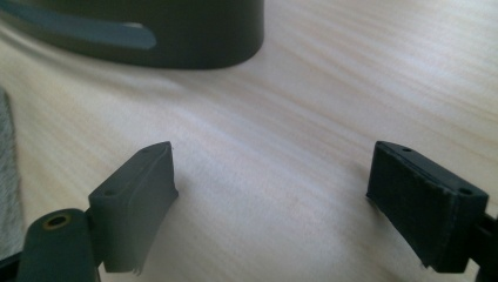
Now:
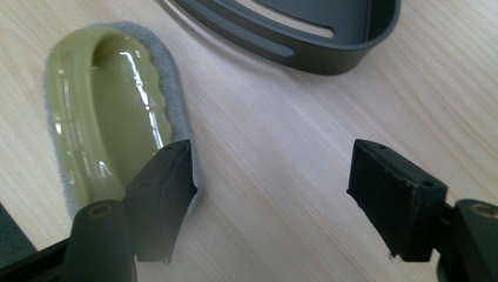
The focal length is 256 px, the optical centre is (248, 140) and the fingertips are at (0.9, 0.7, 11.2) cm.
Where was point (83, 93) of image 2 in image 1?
out of view
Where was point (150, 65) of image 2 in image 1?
out of view
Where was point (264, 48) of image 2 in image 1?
[121, 45]
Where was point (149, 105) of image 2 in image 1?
out of view
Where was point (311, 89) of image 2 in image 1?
[204, 89]
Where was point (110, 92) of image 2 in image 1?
out of view
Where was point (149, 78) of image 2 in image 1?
out of view
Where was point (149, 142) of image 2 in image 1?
out of view
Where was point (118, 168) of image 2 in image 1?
out of view
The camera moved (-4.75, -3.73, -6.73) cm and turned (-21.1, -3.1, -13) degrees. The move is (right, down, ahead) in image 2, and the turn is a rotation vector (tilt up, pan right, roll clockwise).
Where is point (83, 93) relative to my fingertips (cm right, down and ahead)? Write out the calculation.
Same point in image 1: out of view, so can't triangulate
Depth by eye ≈ 11.9 cm
Right of the camera = (x - centre x) · depth / focal length = (83 - 248) · 11.9 / 256 = -7.7 cm
Down from the camera = (y - centre y) · depth / focal length = (93 - 140) · 11.9 / 256 = -2.2 cm
Offset = (right, down, depth) - fingertips = (-7.7, -2.2, 11.9) - (0.9, 0.7, 11.2) = (-8.6, -2.9, 0.7) cm
Is that point where the fingertips would close? no
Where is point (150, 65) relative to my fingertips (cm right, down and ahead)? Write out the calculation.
Same point in image 1: out of view, so can't triangulate
Depth by eye ≈ 14.8 cm
Right of the camera = (x - centre x) · depth / focal length = (150 - 248) · 14.8 / 256 = -5.7 cm
Down from the camera = (y - centre y) · depth / focal length = (65 - 140) · 14.8 / 256 = -4.3 cm
Offset = (right, down, depth) - fingertips = (-5.7, -4.3, 14.8) - (0.9, 0.7, 11.2) = (-6.6, -5.0, 3.6) cm
Is that point where the fingertips would close? no
